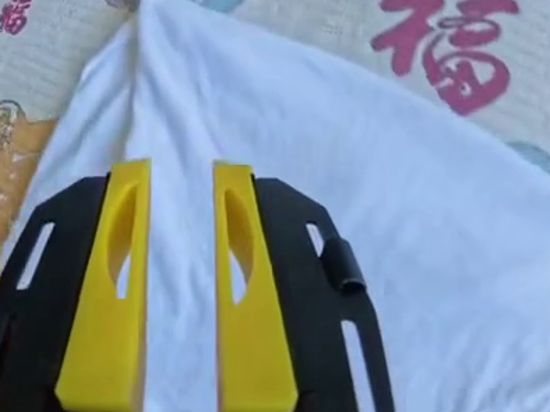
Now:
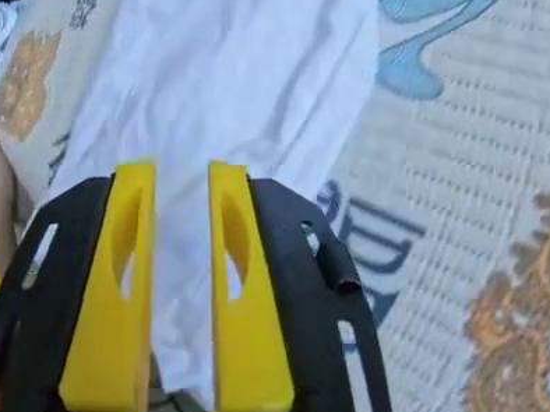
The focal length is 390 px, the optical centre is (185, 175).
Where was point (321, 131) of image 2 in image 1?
[476, 381]
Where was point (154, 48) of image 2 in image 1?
hidden
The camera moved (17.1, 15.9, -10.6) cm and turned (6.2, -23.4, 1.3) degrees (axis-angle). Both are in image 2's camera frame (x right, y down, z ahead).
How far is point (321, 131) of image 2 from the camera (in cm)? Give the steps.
Same point in image 1: (476, 381)
Lens distortion: too large to triangulate
Estimated depth ≈ 18.7 cm
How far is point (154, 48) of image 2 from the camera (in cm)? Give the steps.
Same point in image 1: hidden, so can't triangulate
Estimated depth ≈ 29.6 cm
